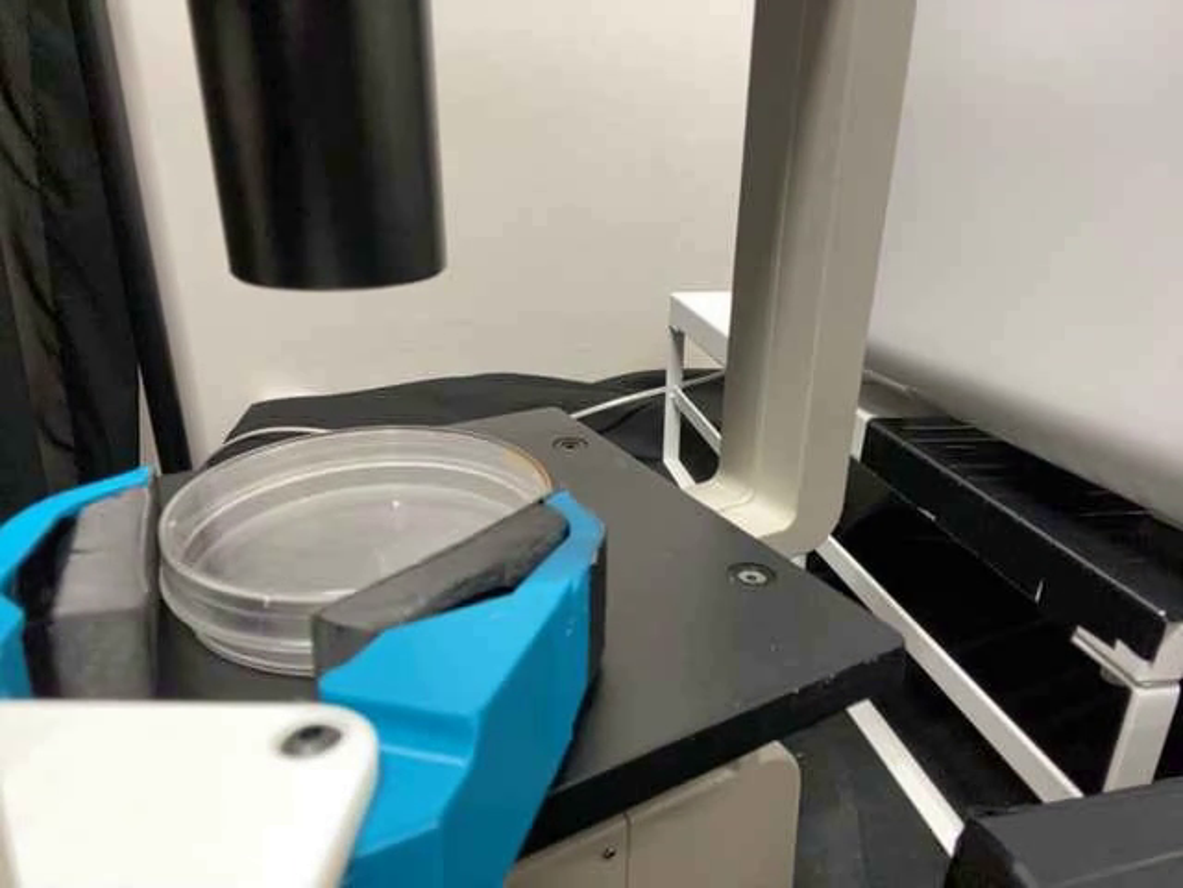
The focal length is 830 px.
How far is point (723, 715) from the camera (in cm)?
16.7
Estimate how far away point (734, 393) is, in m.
0.28
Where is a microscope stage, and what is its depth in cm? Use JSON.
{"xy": [703, 620], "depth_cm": 19.8}
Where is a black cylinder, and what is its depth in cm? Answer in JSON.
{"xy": [324, 150], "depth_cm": 15.6}
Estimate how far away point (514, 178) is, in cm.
79.4
